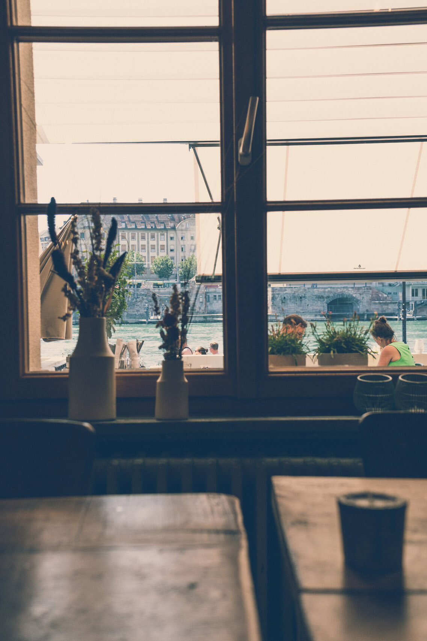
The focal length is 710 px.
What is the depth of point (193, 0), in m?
1.549
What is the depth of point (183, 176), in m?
1.608
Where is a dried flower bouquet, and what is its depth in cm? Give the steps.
Location: (88, 271)
Endpoints: (54, 198), (95, 316)
Size in the image = √((95 - 54)² + (316 - 198)²) = 125 px
Real size ≈ 24.9 cm
Distance from the camera = focal length · real size / size in the image = 710 · 24.9 / 125 = 141.4 cm
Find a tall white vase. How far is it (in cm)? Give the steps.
Location: (91, 374)
Endpoints: (91, 419), (92, 318)
Size in the image = √((92 - 91)² + (419 - 318)²) = 101 px
Real size ≈ 19.7 cm
Distance from the camera = focal length · real size / size in the image = 710 · 19.7 / 101 = 138.5 cm
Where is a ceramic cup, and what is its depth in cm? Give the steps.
Location: (372, 531)
Endpoints: (365, 492), (380, 571)
Size in the image = √((380 - 365)² + (571 - 492)²) = 80 px
Real size ≈ 9.1 cm
Distance from the camera = focal length · real size / size in the image = 710 · 9.1 / 80 = 80.8 cm
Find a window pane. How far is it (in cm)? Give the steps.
Location: (125, 121)
Endpoints: (24, 111), (218, 130)
Size in the image = √((218 - 24)² + (130 - 111)²) = 195 px
Real size ≈ 45.1 cm
Distance from the camera = focal length · real size / size in the image = 710 · 45.1 / 195 = 164.2 cm
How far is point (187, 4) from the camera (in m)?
1.554
